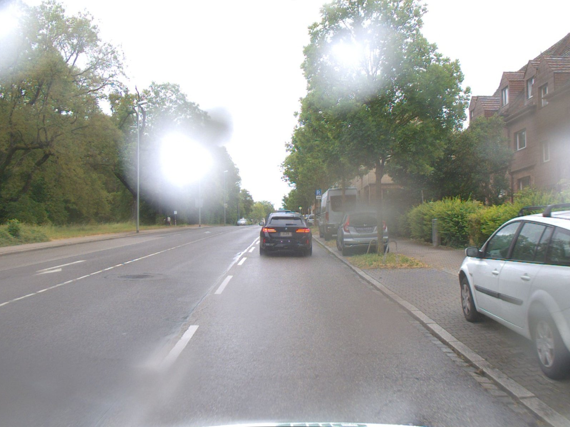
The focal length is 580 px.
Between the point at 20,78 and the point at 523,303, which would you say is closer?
the point at 523,303

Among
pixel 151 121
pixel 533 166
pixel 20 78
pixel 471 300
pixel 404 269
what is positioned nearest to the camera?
pixel 471 300

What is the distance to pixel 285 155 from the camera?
190 ft

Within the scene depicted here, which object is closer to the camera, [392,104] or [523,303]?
[523,303]

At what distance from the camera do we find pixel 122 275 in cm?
1339

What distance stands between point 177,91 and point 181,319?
246 ft

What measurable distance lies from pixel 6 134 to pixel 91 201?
768 cm

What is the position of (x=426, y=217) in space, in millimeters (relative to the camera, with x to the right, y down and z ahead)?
(5896, 161, 23897)

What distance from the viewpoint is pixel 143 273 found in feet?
46.3

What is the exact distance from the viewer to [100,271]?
14162 mm

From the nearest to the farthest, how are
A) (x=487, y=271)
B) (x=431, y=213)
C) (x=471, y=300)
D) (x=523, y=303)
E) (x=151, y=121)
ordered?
1. (x=523, y=303)
2. (x=487, y=271)
3. (x=471, y=300)
4. (x=431, y=213)
5. (x=151, y=121)

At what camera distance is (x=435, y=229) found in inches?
880

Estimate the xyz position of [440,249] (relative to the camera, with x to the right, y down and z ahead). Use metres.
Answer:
(5.52, 1.22, 20.39)

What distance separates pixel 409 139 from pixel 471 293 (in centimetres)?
925

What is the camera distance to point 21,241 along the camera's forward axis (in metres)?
28.8

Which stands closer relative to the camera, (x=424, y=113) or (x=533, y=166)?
(x=424, y=113)

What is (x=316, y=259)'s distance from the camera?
750 inches

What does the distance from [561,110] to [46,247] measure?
25515 mm

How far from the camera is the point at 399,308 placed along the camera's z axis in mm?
9281

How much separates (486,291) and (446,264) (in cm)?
807

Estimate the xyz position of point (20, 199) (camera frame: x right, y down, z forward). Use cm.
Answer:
(-2279, -119, 4985)

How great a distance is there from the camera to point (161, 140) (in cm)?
6294

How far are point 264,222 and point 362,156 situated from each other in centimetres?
603
